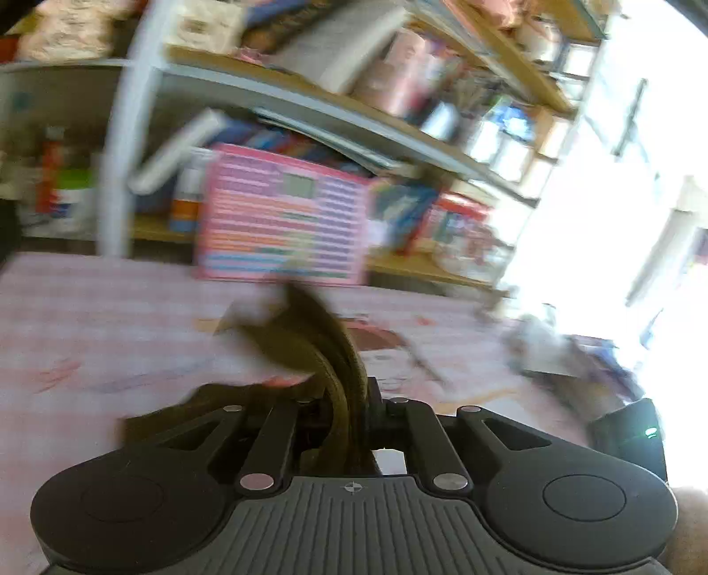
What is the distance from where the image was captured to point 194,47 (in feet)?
1.026

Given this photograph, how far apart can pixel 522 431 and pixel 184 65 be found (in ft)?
1.825

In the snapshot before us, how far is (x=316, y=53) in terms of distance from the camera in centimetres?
38.6

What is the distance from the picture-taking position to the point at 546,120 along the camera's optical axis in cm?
68.8

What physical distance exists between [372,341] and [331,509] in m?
0.451

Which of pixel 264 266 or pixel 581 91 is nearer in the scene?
pixel 264 266

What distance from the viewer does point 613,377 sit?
0.503m

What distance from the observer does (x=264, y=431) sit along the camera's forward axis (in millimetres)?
78

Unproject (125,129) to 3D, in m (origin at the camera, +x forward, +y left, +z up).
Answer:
(0.323, 0.314, 0.241)

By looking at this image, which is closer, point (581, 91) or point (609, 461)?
point (609, 461)

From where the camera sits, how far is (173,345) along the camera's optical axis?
0.325 meters

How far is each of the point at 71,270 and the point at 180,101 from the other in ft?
1.133

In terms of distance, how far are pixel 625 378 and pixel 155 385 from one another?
804 mm

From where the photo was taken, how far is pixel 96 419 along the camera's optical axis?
0.208 metres

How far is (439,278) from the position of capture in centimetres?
80.8

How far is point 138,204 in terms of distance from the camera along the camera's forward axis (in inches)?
17.43

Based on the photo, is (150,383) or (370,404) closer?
(370,404)

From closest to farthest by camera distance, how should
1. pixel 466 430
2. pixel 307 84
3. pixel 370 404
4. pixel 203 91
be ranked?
pixel 466 430 → pixel 370 404 → pixel 307 84 → pixel 203 91

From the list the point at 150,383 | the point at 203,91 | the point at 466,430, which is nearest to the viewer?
the point at 466,430

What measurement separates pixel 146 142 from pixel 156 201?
104 mm

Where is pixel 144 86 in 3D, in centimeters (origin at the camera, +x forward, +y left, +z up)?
(30.0, 28.2, 29.2)

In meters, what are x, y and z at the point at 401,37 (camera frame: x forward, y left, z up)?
(0.407, -0.077, 0.441)

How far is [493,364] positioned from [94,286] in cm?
68.0
